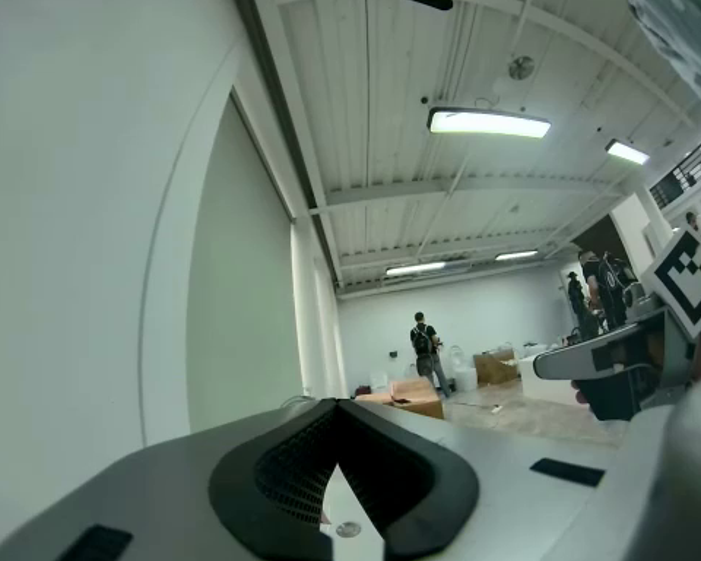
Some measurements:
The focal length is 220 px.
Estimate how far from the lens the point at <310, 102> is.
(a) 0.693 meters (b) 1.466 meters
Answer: (b) 1.466 meters
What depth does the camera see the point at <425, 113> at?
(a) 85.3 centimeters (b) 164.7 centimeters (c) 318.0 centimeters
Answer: (b) 164.7 centimeters
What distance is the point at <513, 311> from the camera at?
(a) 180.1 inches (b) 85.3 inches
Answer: (a) 180.1 inches
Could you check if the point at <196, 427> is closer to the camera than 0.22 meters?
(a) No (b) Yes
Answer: (a) No
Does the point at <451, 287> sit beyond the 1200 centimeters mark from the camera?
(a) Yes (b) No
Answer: (b) No
